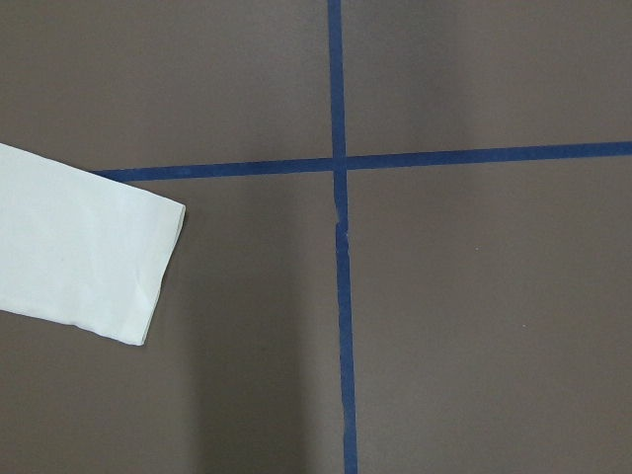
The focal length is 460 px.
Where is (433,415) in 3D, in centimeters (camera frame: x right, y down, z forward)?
(8.6, 13.3, 33.9)

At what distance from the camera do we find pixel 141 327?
0.355 metres

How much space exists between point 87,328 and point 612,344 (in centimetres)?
39.6

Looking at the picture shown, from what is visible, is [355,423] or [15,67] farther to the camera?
[15,67]

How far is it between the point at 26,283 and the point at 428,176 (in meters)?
0.327

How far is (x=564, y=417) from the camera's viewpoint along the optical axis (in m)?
0.332

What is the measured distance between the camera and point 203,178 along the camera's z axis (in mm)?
354

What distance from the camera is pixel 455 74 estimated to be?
13.34 inches

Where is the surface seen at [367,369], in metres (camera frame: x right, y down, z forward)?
(0.038, 0.101, 0.343)

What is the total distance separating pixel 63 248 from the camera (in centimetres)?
36.3

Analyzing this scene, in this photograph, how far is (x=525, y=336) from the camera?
334 millimetres

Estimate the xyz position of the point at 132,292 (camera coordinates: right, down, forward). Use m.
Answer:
(-0.144, 0.045, 0.356)

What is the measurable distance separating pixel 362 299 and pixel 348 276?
0.021 m

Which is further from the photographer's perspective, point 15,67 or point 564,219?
point 15,67

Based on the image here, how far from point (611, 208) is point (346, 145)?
19.8cm

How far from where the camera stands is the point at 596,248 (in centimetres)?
33.0

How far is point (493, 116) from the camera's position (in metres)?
0.336

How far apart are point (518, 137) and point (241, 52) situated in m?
0.218

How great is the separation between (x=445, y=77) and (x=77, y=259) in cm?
31.7

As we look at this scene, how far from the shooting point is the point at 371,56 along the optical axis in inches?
13.53

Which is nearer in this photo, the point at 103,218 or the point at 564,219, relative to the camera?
the point at 564,219
